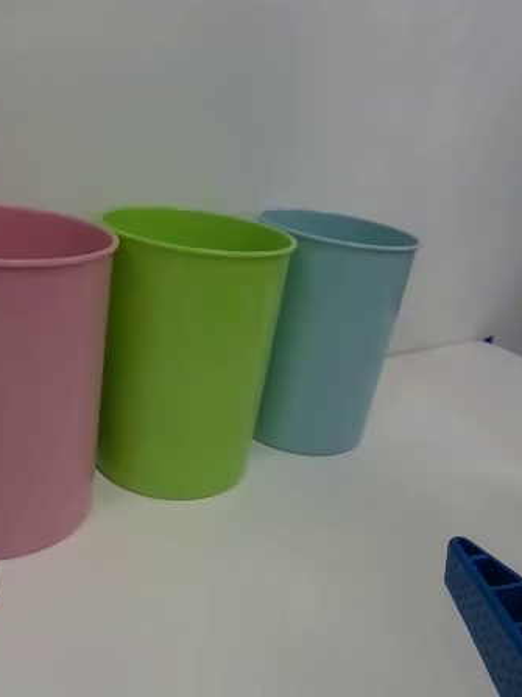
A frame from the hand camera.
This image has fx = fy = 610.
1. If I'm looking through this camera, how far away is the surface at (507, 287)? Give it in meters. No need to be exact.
Estimated at 1.08 m.
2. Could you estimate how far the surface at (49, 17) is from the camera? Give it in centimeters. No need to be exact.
Estimated at 47 cm.
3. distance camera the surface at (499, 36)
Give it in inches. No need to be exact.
Approximately 32 in.
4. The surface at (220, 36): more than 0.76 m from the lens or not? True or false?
False
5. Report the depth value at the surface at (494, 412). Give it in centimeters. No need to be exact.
81 cm.
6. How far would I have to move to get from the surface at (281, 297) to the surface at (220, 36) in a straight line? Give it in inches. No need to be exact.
Roughly 10 in in a straight line.
